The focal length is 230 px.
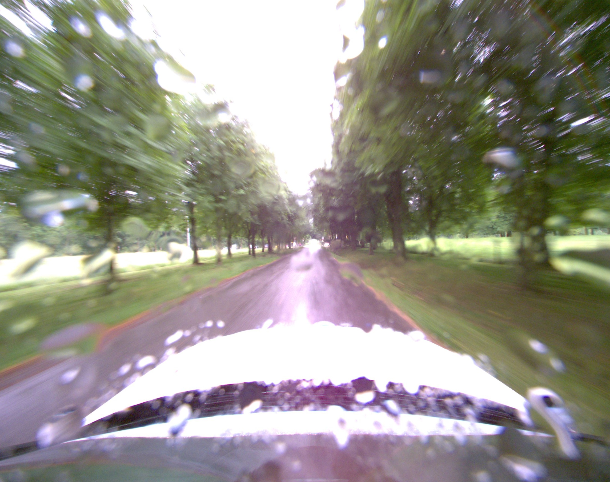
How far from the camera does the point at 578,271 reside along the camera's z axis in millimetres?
9654

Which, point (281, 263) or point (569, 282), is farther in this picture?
point (281, 263)

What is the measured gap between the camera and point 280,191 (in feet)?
76.7

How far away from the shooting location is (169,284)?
1028 centimetres

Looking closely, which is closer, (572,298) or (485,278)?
(572,298)

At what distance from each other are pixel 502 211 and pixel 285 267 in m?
14.2

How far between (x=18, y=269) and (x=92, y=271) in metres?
8.92

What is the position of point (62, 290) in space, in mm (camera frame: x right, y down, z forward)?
(-12348, 2504, 11424)

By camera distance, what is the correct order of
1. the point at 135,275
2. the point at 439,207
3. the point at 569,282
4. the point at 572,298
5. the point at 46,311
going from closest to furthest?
the point at 572,298
the point at 46,311
the point at 569,282
the point at 135,275
the point at 439,207

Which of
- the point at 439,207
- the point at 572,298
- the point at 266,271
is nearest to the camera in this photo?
the point at 572,298

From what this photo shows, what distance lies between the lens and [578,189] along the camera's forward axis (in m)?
11.6

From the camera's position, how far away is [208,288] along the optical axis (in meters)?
8.40

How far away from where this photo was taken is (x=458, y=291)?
7.40 metres

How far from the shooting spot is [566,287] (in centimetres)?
708

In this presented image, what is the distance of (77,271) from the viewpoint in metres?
19.8

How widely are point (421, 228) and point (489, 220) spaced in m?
45.3

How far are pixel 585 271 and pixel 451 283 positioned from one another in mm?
6312

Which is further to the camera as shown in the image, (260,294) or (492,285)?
(492,285)

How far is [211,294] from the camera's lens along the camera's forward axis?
7.39 meters

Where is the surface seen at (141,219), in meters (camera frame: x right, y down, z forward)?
(-13.87, -1.62, 18.81)

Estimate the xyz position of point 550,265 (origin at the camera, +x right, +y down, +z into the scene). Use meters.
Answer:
(11.14, 1.19, 10.54)

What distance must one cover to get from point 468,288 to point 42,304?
14.1 meters

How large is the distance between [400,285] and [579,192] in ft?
37.2
